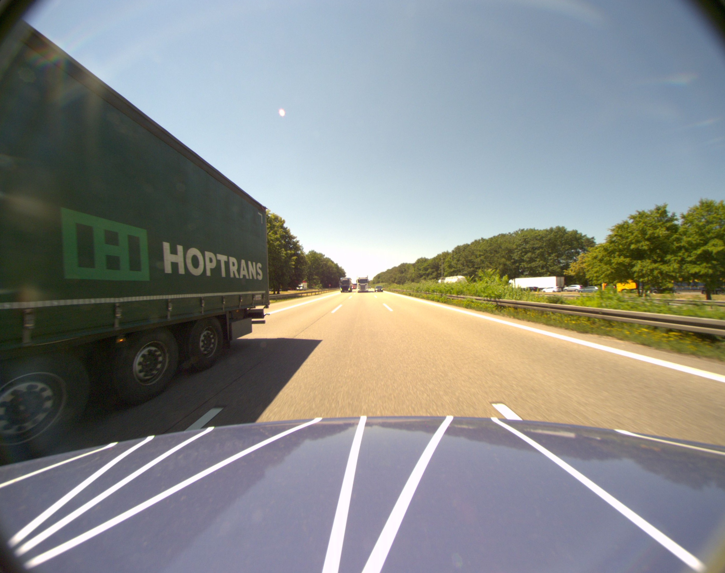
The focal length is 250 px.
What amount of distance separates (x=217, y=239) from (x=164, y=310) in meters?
1.98

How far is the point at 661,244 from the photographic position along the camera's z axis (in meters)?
27.1

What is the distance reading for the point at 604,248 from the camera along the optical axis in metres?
30.5

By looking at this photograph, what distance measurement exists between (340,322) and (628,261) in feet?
116

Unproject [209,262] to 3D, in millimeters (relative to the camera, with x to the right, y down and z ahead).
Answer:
(-2969, -519, 4905)

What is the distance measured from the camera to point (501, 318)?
11.5 metres

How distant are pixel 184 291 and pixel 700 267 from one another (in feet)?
134

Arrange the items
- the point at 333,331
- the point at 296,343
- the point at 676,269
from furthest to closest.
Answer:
the point at 676,269 > the point at 333,331 > the point at 296,343

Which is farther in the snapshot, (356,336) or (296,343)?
(356,336)

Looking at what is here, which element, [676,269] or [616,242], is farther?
[616,242]

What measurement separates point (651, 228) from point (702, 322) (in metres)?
33.3

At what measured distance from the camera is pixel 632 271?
2987 cm

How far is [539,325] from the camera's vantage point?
9291 millimetres

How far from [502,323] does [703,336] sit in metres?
5.32

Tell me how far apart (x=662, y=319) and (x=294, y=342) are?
30.8 ft

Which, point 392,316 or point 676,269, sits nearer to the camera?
point 392,316

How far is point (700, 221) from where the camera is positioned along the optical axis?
25222 millimetres

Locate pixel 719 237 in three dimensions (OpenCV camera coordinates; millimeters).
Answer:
(34593, -5076, 24788)

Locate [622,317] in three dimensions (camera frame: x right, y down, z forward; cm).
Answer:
(666, 73, 656)

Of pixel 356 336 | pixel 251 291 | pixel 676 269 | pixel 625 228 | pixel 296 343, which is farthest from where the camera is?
pixel 625 228

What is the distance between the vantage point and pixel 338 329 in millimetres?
9785

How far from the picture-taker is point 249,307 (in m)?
6.37

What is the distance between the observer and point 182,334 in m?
4.89
